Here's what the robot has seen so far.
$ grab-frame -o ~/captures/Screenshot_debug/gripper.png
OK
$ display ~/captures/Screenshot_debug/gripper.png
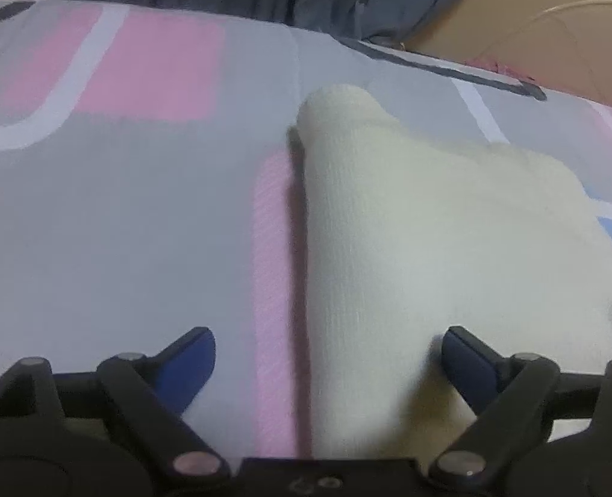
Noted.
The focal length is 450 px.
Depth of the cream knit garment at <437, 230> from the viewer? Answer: About 7.3 inches from the camera.
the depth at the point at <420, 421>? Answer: I'd estimate 5.3 inches.
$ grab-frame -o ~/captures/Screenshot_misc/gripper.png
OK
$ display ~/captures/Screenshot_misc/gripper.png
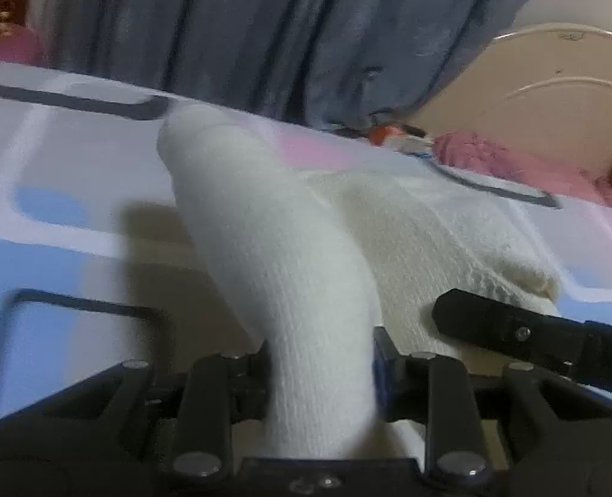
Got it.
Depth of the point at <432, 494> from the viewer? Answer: Roughly 2.2 inches from the viewpoint.
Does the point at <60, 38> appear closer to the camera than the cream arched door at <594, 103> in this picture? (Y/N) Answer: Y.
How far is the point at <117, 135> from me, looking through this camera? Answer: I'd say 14.4 inches.
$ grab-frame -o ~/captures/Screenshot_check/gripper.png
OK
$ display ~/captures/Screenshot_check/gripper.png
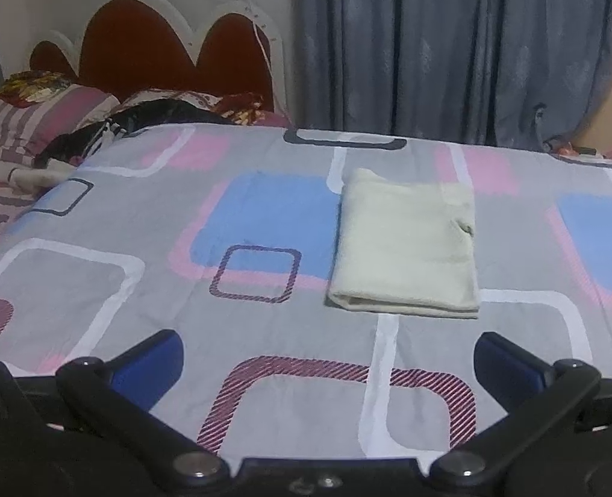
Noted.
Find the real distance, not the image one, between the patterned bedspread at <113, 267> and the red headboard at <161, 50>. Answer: The distance is about 57.8 inches.
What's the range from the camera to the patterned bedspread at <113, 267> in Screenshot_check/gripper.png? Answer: 22.6 inches, roughly.
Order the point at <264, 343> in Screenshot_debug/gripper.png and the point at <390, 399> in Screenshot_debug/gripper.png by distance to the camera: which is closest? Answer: That's the point at <390, 399> in Screenshot_debug/gripper.png.
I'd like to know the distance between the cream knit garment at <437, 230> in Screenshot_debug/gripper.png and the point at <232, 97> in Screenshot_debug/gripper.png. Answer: Somewhere around 6.9 inches.
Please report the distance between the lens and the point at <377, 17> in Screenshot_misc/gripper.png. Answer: Its depth is about 44.4 inches.
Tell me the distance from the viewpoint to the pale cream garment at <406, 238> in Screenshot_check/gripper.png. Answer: I'd estimate 23.5 inches.
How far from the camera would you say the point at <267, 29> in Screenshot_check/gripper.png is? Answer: The camera is 63.0 inches from the point at <267, 29> in Screenshot_check/gripper.png.
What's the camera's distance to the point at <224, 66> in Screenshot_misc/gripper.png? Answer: 47.8 inches.
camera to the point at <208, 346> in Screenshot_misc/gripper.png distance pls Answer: Somewhere near 10.1 inches.
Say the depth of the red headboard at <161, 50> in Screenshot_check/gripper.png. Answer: Approximately 67.2 inches.
